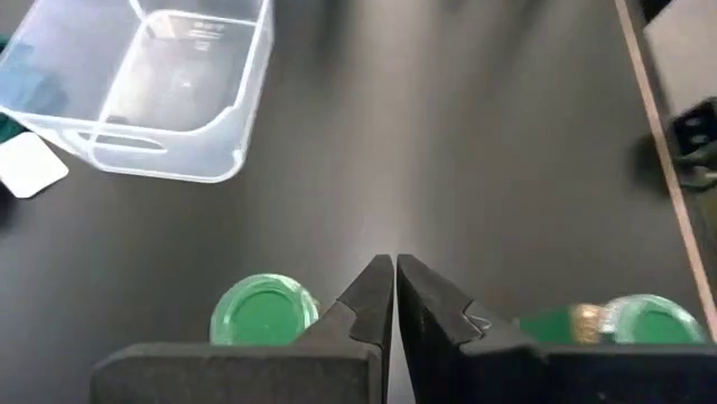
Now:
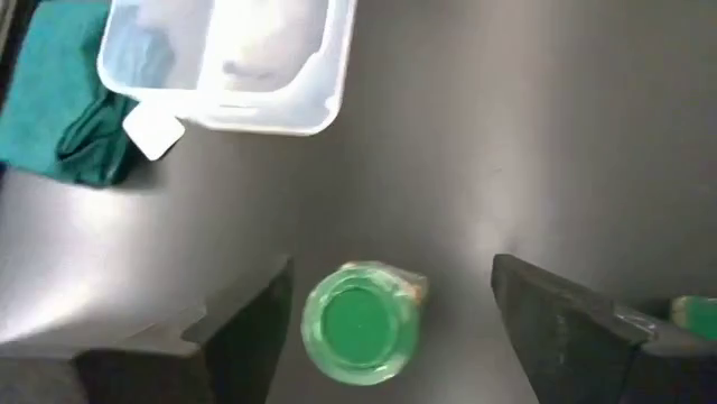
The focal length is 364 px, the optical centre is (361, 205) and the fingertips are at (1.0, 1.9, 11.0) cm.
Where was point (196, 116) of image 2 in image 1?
[89, 151]
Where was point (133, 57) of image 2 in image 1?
[19, 90]
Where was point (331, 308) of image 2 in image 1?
[241, 309]
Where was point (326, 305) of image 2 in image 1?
[237, 306]
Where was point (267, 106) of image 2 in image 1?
[174, 146]
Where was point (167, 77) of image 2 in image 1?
[58, 113]
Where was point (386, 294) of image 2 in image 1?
[295, 294]
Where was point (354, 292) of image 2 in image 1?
[265, 294]
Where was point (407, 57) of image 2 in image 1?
[307, 127]
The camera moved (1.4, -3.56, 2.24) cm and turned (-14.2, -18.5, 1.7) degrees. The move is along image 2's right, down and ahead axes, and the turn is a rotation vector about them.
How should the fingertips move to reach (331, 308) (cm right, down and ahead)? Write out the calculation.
In image 1: (241, 309)
Lens distortion: small
With the camera's turn undone = (241, 309) rotated by (14.2, 18.5, -1.7) degrees = (367, 214)
Shift in y = 214 - 308 = -94 px
Pixels from centre = 214 - 205 = 9 px
Depth = (focal length * move down - pixels from centre * move ahead) / shift = (364 * (-3.56) - 9 * 2.24) / (-94) = (-1295.84 - 20.16) / (-94) = -1316 / (-94) = 14.0 cm
Right of the camera = (x - centre x) * depth / focal length = (331 - 361) * 14.0 / 364 = -1.2 cm
Down from the camera = (y - centre y) * depth / focal length = (308 - 205) * 14.0 / 364 = 4.0 cm
From the fingertips = (right, down, depth) - fingertips = (-1.2, 4.0, 14.0) - (1.0, 1.9, 11.0) = (-2.2, 2.1, 3.0) cm
Would closing now pinch that exact spot? no
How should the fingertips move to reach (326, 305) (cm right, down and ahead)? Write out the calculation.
In image 1: (237, 306)
Lens distortion: small
With the camera's turn undone = (237, 306) rotated by (14.2, 18.5, -1.7) degrees = (363, 212)
Shift in y = 212 - 305 = -93 px
Pixels from centre = 212 - 205 = 7 px
Depth = (focal length * move down - pixels from centre * move ahead) / shift = (364 * (-3.56) - 7 * 2.24) / (-93) = (-1295.84 - 15.68) / (-93) = -1311.52 / (-93) = 14.1 cm
Right of the camera = (x - centre x) * depth / focal length = (326 - 361) * 14.1 / 364 = -1.4 cm
Down from the camera = (y - centre y) * depth / focal length = (305 - 205) * 14.1 / 364 = 3.9 cm
From the fingertips = (right, down, depth) - fingertips = (-1.4, 3.9, 14.1) - (1.0, 1.9, 11.0) = (-2.4, 2.0, 3.1) cm
Would closing now pinch that exact spot? no
